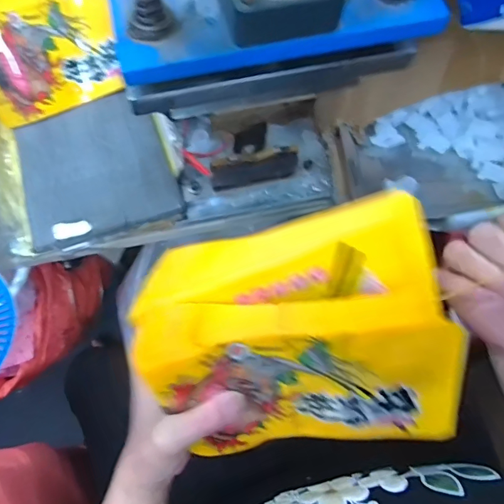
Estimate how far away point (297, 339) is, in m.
0.226
